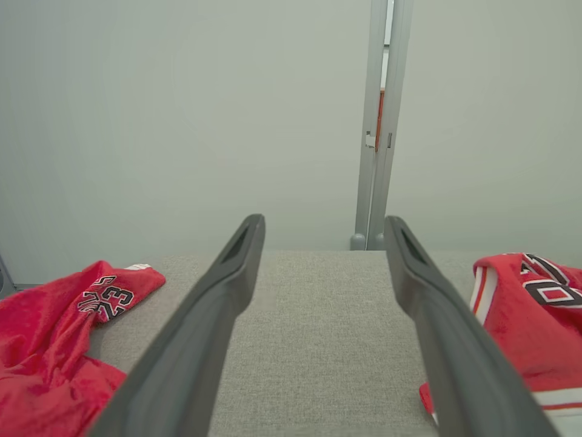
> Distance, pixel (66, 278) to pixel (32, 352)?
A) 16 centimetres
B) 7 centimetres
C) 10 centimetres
B)
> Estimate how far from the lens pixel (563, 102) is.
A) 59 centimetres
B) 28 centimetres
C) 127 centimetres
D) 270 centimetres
A)
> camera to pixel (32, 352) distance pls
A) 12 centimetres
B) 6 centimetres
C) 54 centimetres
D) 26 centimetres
D)
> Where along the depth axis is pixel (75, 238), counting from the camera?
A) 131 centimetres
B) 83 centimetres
B)
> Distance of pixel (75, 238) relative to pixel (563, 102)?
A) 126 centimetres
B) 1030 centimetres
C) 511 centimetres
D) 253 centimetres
A)
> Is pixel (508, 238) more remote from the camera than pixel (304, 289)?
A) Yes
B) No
A)
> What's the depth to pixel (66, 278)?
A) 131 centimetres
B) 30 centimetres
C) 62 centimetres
B)
